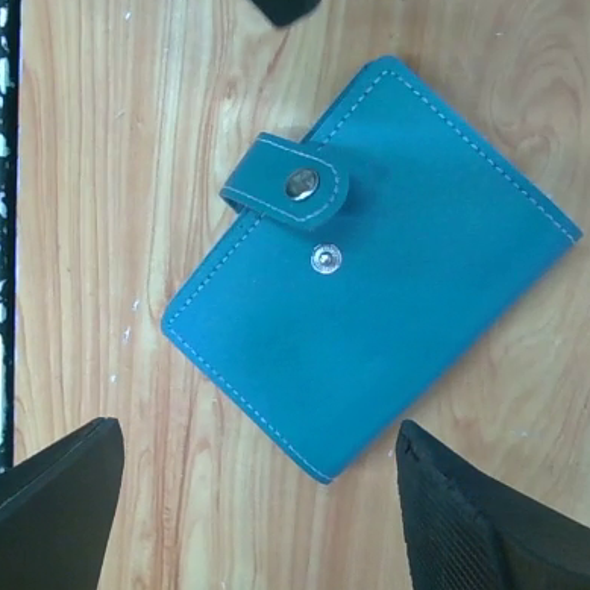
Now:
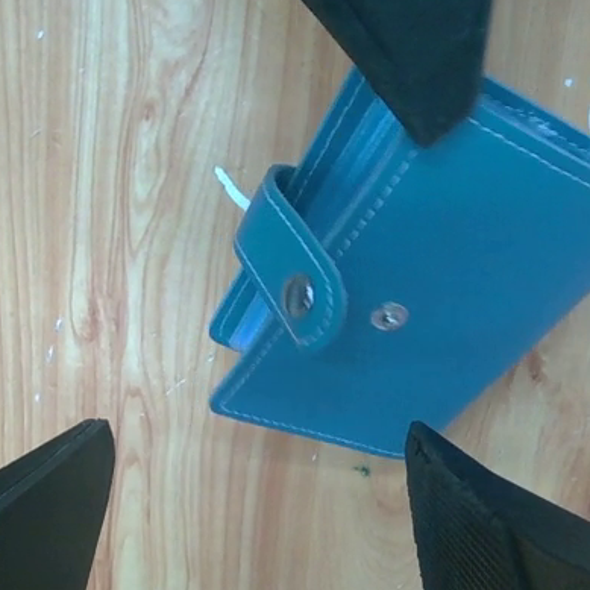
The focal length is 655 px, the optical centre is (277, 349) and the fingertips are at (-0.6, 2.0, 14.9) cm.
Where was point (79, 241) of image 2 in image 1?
[158, 223]
